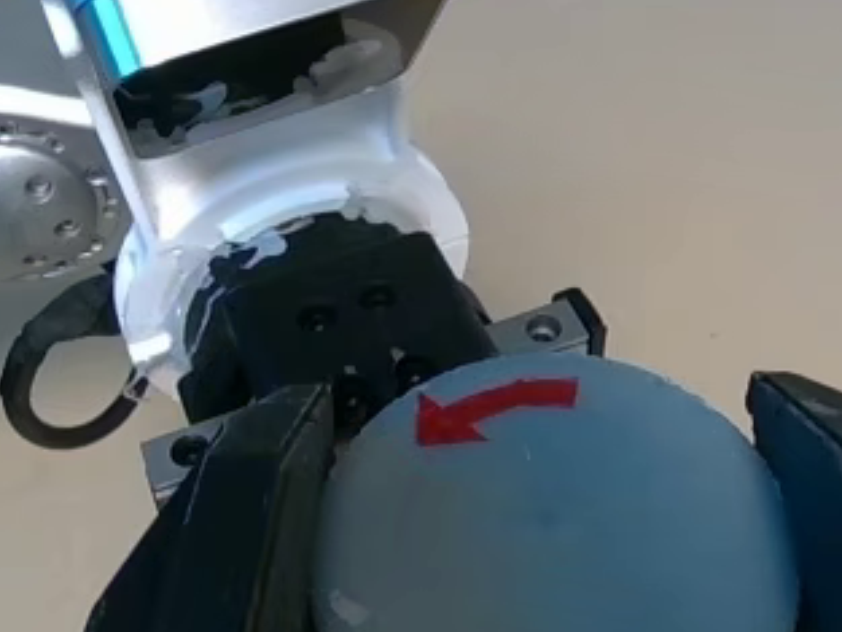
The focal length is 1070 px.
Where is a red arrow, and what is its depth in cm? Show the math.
Pixel: (496, 407)
Edge pixels: (416, 423), (578, 397)
Size in pixels = √((578 - 416)² + (423 - 397)²) = 164 px
Physical size ≈ 1.8 cm
Distance = focal length × physical size / size in pixels = 1070 × 1.8 / 164 = 11.7 cm
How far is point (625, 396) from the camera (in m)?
0.117
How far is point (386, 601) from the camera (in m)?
0.099
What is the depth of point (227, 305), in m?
0.171
